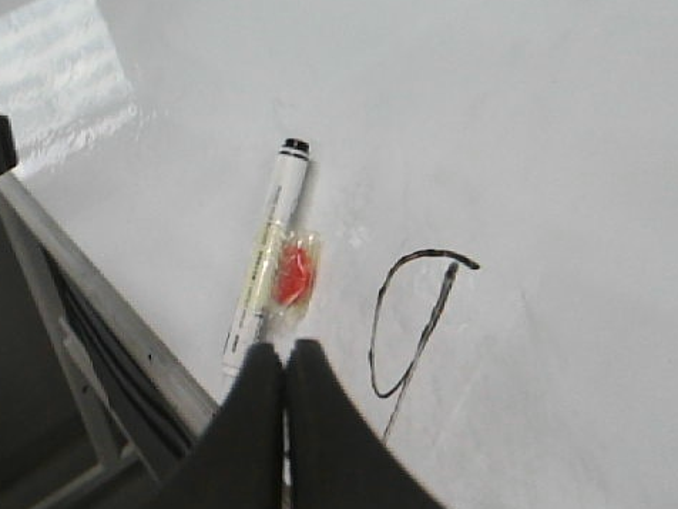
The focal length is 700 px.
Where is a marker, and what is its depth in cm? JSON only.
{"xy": [292, 164], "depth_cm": 33.7}
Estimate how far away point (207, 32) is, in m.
0.443
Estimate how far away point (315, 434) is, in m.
0.084
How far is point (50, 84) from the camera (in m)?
0.574
